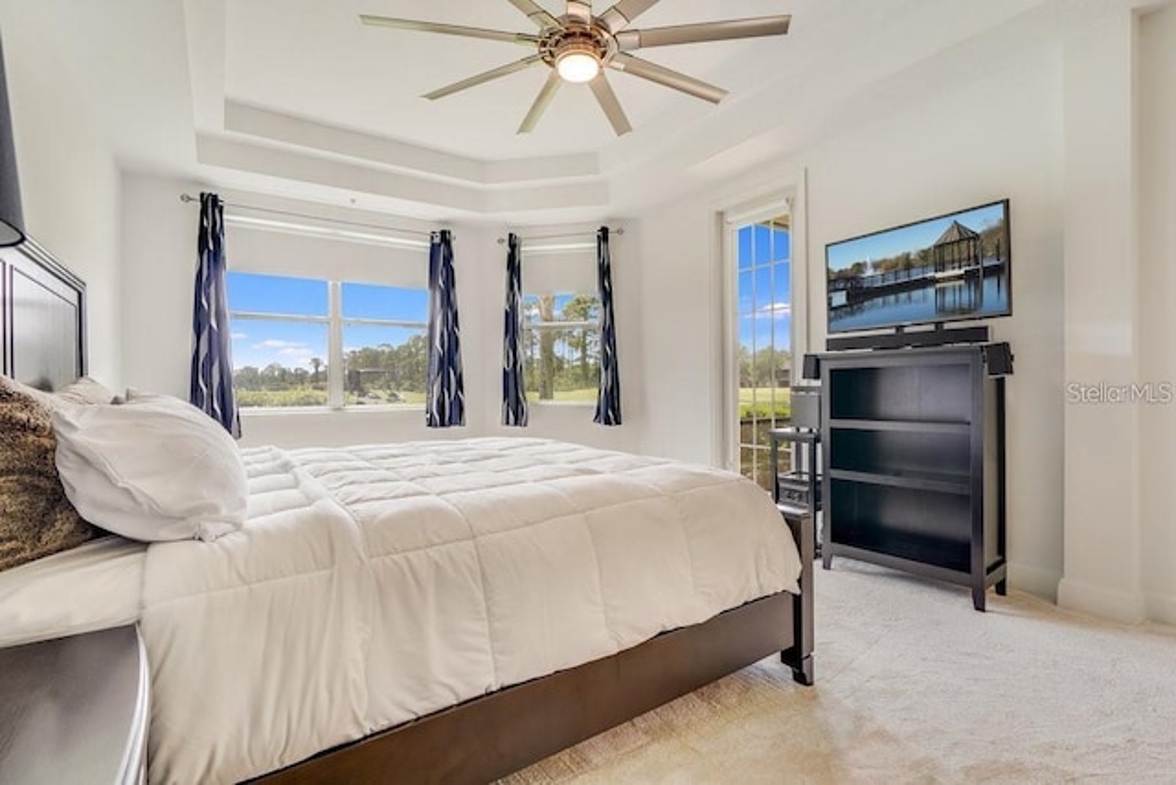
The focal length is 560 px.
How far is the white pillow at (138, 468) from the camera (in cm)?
113.7
